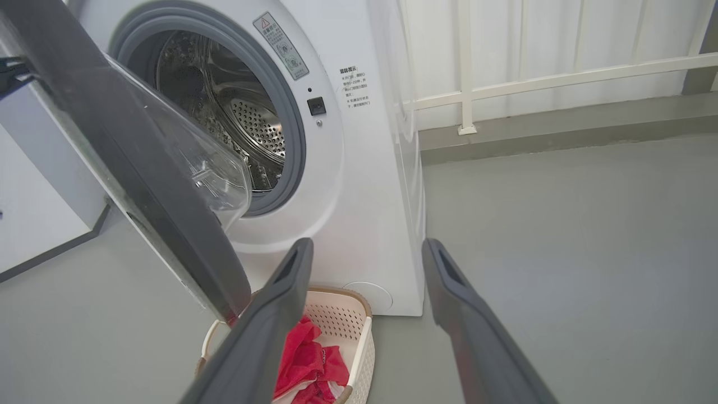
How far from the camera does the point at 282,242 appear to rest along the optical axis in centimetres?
51.4

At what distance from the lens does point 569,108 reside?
108.7cm

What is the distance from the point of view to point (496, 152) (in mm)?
1064

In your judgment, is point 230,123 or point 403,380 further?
point 230,123

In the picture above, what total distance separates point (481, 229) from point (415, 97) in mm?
592

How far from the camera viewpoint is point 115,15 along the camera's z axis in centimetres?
33.9

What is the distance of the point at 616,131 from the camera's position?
0.930 metres

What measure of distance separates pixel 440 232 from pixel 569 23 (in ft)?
2.741

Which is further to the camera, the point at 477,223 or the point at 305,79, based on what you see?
the point at 477,223

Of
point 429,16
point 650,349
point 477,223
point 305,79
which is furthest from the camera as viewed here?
point 429,16

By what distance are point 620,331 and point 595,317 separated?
0.039 meters

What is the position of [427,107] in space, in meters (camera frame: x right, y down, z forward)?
(0.265, -0.372, 1.064)

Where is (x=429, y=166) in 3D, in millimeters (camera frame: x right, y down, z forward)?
(287, -150, 1119)

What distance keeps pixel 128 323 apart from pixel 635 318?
118.3cm

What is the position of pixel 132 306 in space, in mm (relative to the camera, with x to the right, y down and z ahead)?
(-689, 313, 808)

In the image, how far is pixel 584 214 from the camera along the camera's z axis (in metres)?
0.703

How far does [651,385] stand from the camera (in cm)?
36.9

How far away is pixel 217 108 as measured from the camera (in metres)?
0.669

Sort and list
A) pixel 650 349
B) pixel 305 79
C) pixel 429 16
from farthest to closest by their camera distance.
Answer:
pixel 429 16 → pixel 650 349 → pixel 305 79

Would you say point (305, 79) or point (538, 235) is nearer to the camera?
point (305, 79)

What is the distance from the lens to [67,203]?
1262mm

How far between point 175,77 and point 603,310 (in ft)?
2.990

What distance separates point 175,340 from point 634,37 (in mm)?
1645
